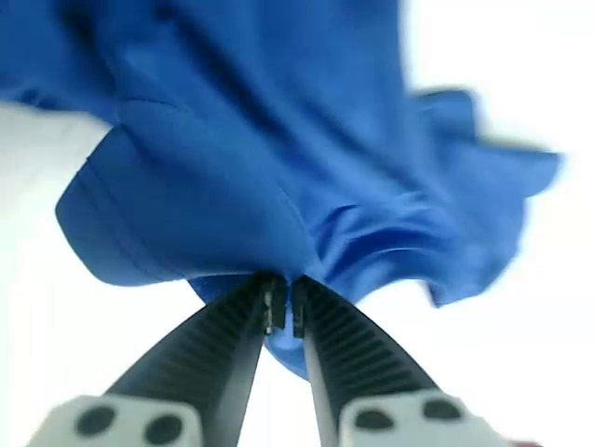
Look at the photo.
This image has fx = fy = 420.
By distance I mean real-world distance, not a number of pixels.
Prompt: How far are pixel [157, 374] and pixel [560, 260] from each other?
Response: around 274 mm

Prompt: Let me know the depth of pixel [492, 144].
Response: around 240 mm

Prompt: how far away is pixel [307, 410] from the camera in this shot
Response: around 268 mm

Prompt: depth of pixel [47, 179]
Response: around 204 mm

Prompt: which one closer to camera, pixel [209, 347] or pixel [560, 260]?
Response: pixel [209, 347]

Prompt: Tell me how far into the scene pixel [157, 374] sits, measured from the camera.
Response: around 88 mm

